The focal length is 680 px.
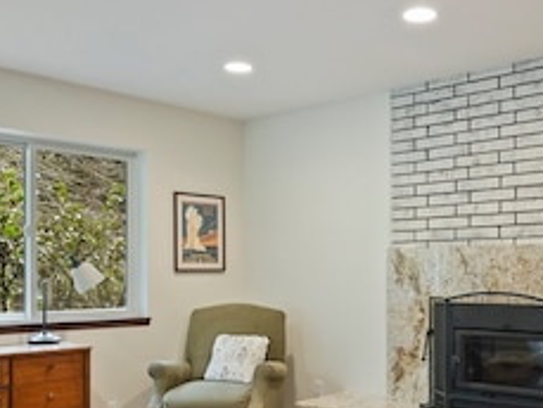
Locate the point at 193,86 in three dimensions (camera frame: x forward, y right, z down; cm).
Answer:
(476, -48, -76)

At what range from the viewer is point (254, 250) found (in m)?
5.59

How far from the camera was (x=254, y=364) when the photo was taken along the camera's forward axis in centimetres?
464

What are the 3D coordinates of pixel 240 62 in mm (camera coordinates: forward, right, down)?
(4175, -152, -809)

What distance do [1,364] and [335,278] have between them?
2235 mm

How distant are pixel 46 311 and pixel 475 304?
2699 millimetres

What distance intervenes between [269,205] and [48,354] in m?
2.06

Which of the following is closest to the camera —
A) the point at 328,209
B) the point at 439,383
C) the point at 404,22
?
the point at 404,22

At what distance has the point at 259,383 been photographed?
442 cm

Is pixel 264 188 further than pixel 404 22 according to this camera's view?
Yes

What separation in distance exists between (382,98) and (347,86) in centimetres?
30

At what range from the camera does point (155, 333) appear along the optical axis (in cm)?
508

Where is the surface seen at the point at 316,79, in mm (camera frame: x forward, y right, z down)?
(4498, 316, -785)

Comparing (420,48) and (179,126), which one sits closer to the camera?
(420,48)

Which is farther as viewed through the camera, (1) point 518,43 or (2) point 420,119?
(2) point 420,119

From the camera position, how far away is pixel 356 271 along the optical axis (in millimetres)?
4853

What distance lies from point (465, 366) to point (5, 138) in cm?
323

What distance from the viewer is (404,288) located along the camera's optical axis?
4.45m

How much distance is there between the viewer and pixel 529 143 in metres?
3.88

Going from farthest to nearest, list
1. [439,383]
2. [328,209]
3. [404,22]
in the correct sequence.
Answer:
[328,209] → [439,383] → [404,22]

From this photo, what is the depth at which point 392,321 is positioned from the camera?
4.48m

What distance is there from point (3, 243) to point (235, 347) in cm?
163

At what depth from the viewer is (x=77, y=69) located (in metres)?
4.48
